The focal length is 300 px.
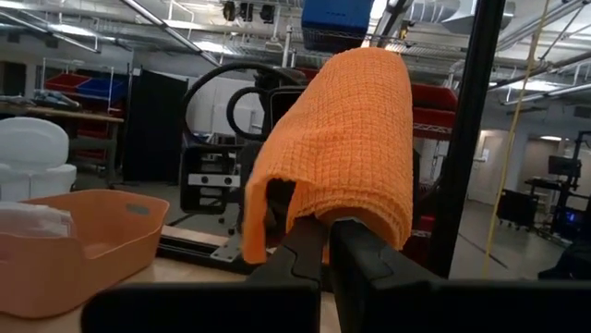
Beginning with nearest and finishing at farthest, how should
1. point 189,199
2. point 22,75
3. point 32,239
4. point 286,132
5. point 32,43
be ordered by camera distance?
point 286,132 < point 189,199 < point 32,239 < point 22,75 < point 32,43

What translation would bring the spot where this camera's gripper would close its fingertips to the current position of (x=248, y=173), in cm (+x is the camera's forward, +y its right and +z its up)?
(12.2, -4.8, 1.6)

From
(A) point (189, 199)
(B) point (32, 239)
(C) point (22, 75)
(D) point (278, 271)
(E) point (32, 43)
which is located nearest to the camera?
(D) point (278, 271)

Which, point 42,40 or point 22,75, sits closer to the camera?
point 22,75

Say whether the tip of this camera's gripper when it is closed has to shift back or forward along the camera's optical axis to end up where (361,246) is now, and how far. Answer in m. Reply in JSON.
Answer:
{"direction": "back", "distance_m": 0.037}

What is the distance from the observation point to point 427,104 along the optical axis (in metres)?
1.79

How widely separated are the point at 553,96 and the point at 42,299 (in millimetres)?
6265

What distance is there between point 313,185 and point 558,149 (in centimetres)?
633.8

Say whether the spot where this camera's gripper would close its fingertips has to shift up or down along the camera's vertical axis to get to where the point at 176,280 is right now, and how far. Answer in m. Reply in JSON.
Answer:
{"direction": "down", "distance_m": 0.187}

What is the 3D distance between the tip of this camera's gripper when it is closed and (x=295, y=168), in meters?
0.02

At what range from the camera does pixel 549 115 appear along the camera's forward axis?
481.7cm

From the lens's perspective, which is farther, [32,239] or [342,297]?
[32,239]

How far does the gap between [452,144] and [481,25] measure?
20.9cm

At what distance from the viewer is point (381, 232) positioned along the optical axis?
103 millimetres

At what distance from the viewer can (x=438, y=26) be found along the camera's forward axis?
11.015 feet

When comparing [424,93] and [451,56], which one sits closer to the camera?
[424,93]

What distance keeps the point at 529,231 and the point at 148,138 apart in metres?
5.87

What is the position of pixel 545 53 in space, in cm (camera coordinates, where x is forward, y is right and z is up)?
(385.2, 322.9, 150.6)

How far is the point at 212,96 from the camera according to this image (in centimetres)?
425.9

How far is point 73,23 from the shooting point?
180.32 inches

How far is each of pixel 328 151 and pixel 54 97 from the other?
4177mm

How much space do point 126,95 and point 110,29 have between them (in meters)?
1.53

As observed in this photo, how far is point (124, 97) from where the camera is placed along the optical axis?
3975 mm

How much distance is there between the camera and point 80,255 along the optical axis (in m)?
0.40

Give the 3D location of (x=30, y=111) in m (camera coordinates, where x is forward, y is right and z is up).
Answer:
(2.549, -2.305, 0.495)

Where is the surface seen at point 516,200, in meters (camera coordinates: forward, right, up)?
(4.776, 3.538, -0.505)

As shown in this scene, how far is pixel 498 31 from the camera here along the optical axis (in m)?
0.51
